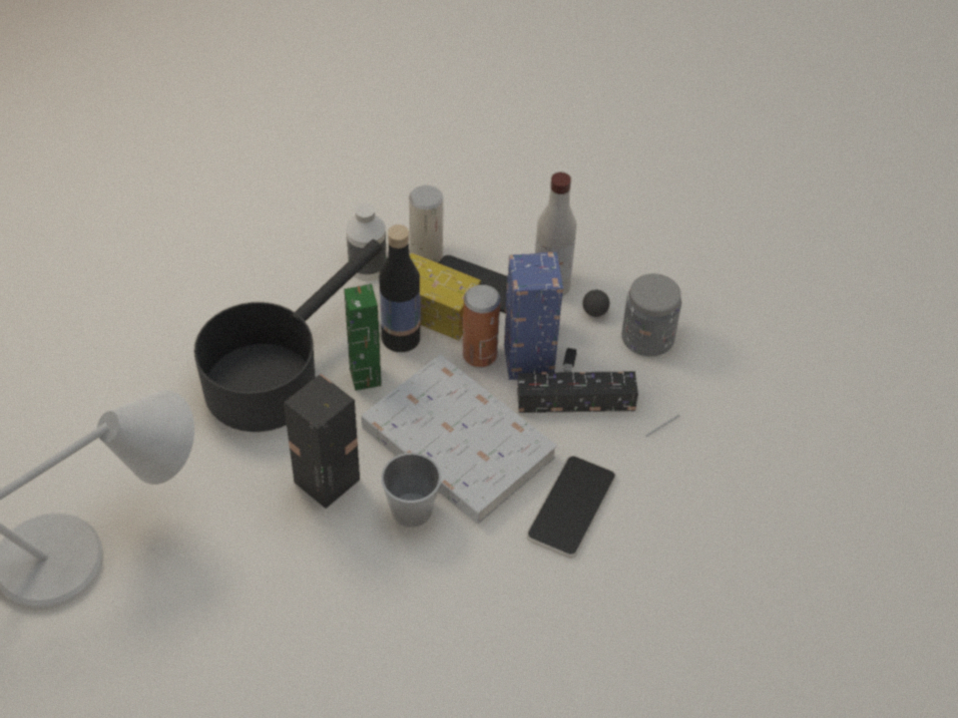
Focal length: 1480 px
Determine whether the jar at <652, 315> is positioned at a distance of less than 2.8 m from the camera.
Answer: yes
How far is the bottle at <558, 226> from me, looking through this camera (m)?
Answer: 2.19
Please verify whether the lens is less than 4 m from the cup at <411, 488>.
Answer: yes
